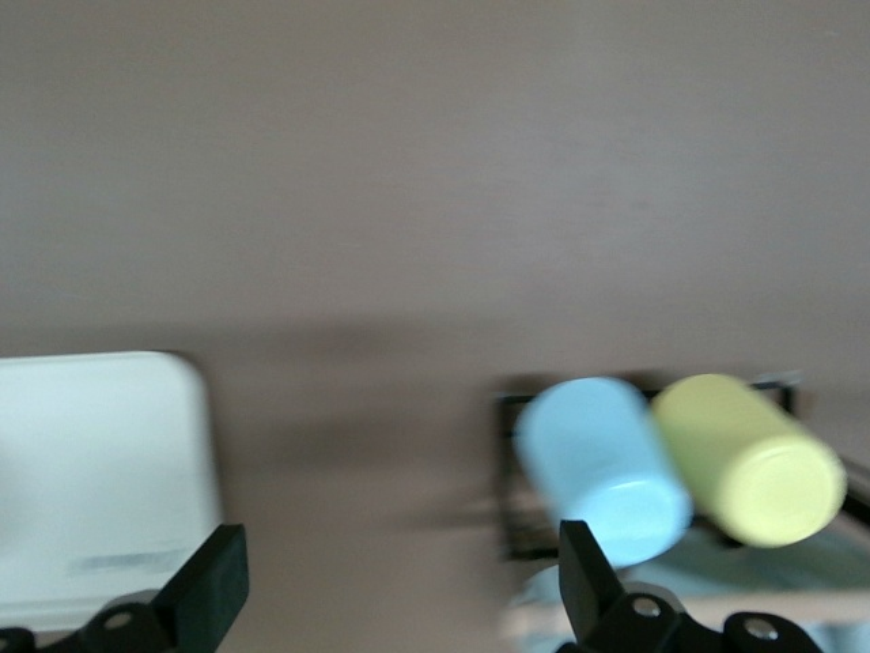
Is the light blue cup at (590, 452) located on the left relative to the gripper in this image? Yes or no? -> No
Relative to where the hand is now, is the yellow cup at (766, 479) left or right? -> right
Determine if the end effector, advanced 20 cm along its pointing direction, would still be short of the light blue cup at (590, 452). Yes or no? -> No
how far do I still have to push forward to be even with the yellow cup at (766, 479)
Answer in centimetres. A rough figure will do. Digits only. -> 8
